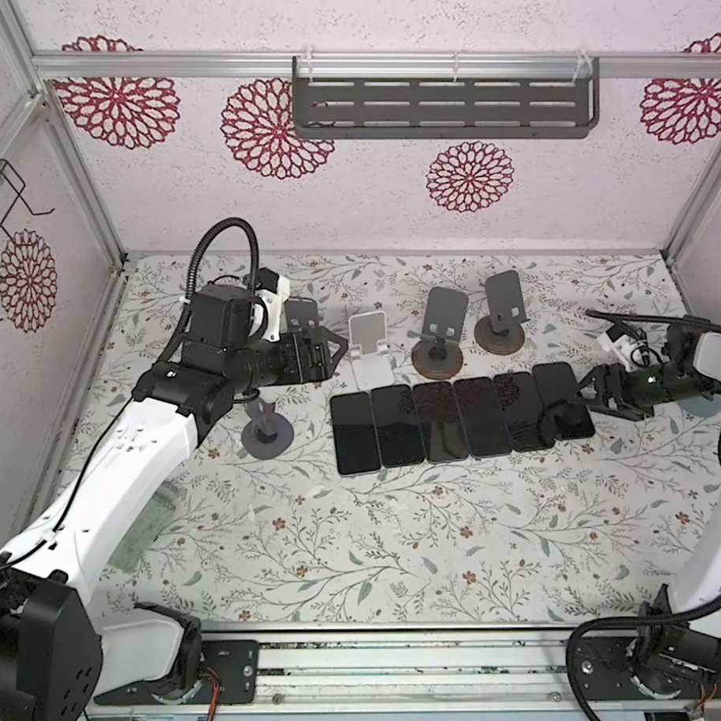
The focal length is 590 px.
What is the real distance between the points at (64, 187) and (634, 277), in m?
1.126
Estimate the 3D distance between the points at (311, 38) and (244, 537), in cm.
77.3
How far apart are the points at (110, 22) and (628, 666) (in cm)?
116.6
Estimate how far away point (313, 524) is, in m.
0.881
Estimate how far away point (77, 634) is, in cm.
42.1
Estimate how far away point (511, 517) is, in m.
0.889
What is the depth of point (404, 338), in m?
1.104
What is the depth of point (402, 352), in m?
1.082
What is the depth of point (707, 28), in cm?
92.3
